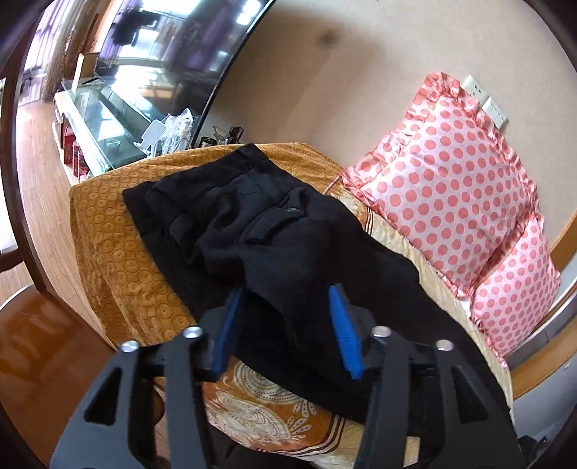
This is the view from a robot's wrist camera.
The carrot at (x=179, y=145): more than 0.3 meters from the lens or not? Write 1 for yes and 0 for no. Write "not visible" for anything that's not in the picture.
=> not visible
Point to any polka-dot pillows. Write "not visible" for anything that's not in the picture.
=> (x=444, y=180)
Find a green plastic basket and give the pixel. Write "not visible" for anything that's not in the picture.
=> not visible
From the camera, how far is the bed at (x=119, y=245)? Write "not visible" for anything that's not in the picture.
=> 0.123 meters
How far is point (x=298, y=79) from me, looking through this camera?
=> 0.566 meters
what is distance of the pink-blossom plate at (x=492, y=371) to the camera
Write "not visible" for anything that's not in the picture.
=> not visible
